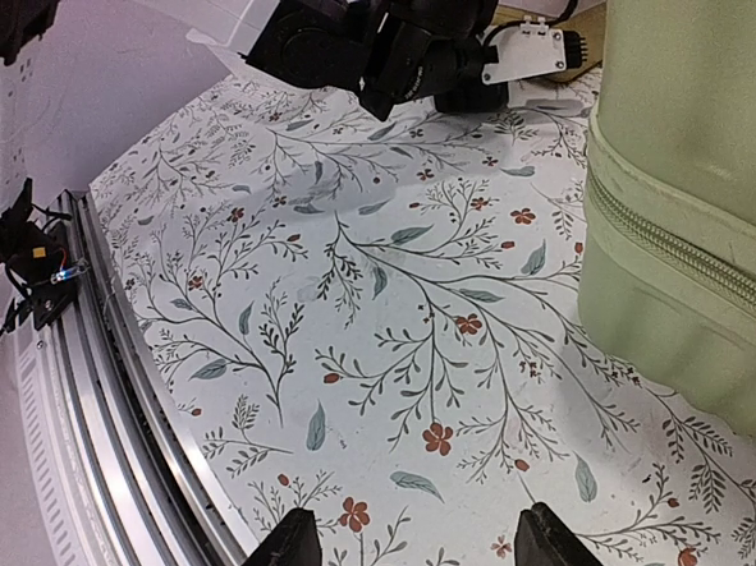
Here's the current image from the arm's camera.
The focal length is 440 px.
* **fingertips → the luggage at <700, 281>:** 11.4 centimetres
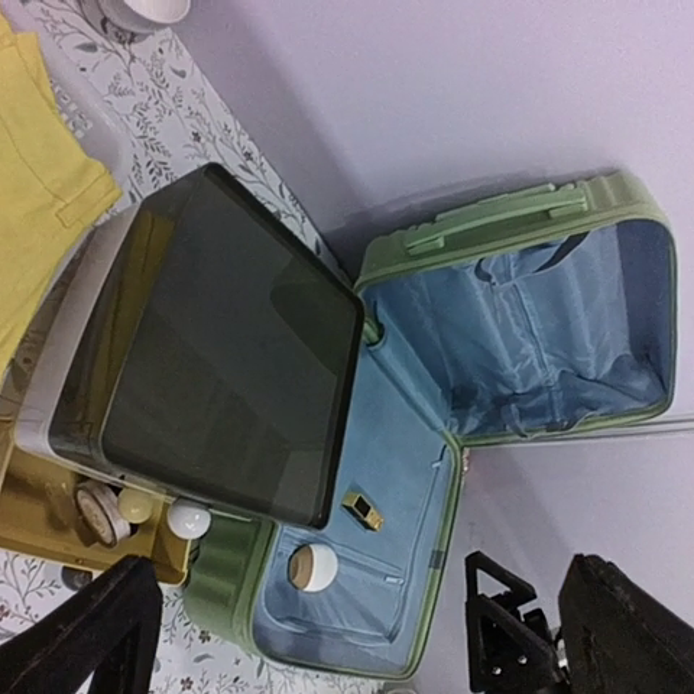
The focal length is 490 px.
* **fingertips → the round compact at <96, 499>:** 35.2 centimetres
